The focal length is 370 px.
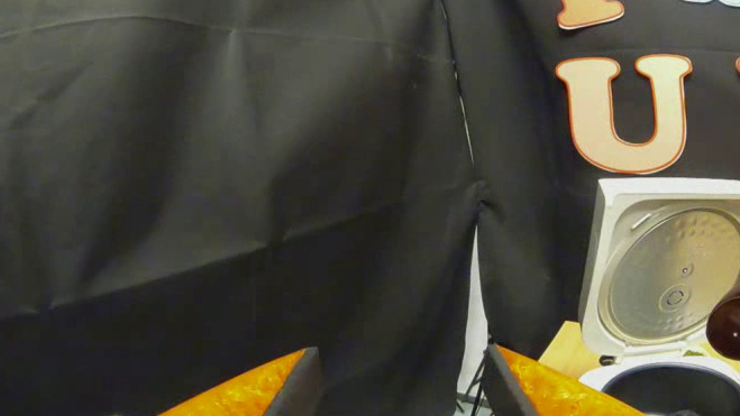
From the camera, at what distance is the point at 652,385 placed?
29.8 cm

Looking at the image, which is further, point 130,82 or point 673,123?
point 673,123

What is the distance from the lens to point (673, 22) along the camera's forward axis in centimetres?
46.6

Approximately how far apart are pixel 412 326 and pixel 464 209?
1.293 ft

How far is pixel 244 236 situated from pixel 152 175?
169 mm

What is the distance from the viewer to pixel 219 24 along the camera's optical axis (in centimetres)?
44.9

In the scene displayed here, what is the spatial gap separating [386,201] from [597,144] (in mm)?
533

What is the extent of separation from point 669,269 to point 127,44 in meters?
0.724

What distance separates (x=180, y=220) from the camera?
42.9 cm

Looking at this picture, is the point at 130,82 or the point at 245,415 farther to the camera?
the point at 130,82

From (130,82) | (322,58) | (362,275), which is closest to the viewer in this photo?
(130,82)

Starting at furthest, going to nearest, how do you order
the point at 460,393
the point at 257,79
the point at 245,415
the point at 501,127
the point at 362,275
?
the point at 460,393, the point at 501,127, the point at 362,275, the point at 257,79, the point at 245,415

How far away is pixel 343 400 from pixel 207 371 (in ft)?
1.352

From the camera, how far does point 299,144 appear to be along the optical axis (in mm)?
568

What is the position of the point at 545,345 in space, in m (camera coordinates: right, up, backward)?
(0.546, -0.500, -0.961)

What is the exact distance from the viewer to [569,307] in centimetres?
88.5

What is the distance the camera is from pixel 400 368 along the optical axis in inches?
33.84

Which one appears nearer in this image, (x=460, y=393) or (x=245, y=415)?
(x=245, y=415)

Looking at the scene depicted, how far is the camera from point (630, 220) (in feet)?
0.926

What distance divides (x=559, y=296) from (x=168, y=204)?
3.292 feet

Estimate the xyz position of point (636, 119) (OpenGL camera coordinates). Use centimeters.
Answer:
(59.2, 23.2, -62.3)

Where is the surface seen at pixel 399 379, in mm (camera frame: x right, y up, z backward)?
(72, -539, -886)

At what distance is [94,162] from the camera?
0.339 metres
